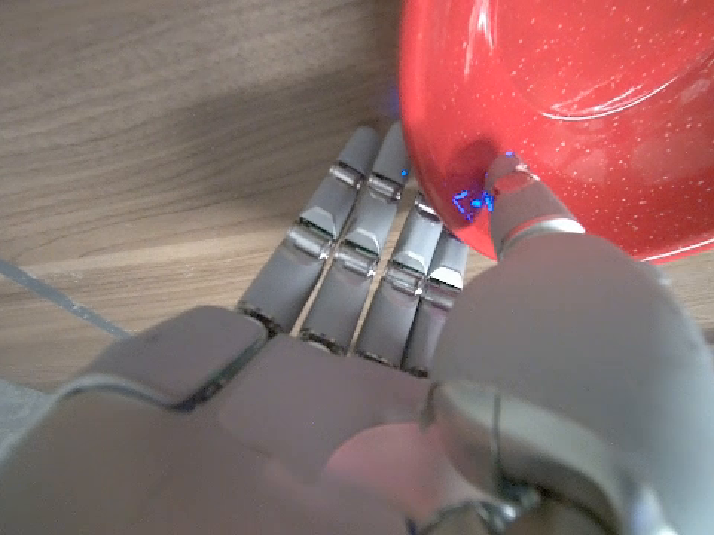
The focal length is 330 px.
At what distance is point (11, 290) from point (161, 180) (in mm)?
188

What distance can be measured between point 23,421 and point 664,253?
0.644m

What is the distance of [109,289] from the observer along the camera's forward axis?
0.268 meters

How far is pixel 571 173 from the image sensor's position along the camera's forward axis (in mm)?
138

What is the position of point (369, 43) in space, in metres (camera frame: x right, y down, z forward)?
(0.006, -0.078, 0.128)

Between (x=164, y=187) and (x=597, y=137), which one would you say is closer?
(x=597, y=137)

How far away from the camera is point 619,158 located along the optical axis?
0.441 ft

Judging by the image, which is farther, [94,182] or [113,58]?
[94,182]

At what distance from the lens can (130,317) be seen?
30.1 centimetres

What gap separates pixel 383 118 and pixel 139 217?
0.502 feet

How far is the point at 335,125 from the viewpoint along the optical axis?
0.154m

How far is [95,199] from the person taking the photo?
200 millimetres

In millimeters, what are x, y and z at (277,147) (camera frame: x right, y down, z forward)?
(-37, -53, 165)

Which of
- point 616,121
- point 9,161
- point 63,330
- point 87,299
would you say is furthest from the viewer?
point 63,330

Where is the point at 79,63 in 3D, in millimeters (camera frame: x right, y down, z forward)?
(-107, -73, 145)

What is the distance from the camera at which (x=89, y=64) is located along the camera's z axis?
5.70 inches

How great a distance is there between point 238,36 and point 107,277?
20.1 cm

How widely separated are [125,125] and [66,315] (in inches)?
8.62

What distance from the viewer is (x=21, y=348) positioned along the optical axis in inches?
14.06

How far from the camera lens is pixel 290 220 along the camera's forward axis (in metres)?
0.202

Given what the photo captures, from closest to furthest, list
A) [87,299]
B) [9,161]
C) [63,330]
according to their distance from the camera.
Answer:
[9,161] < [87,299] < [63,330]

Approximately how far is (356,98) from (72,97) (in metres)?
0.119

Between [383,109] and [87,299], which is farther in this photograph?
[87,299]
